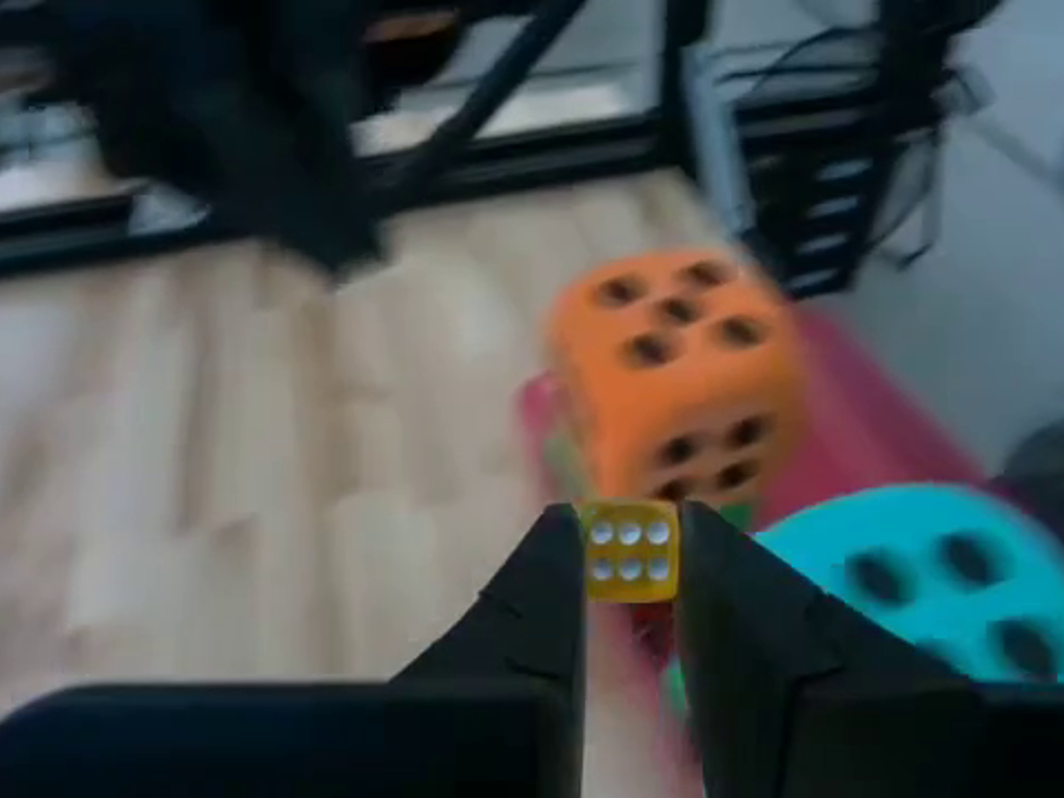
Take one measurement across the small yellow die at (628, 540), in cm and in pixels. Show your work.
True size ≈ 1.4 cm
Edges: (628, 499), (628, 604)
Size in the image = 604 − 499 = 105 px
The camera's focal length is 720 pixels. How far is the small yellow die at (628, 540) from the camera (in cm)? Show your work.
Depth = focal length × true size ÷ size in the image = 720 × 1.4 ÷ 105 = 9.6 cm
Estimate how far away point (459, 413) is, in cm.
44.3
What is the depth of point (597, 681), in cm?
32.9
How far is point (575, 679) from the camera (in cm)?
6.4
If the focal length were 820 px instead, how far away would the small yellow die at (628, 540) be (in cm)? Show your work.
Depth = focal length × true size ÷ size in the image = 820 × 1.4 ÷ 105 = 10.9 cm
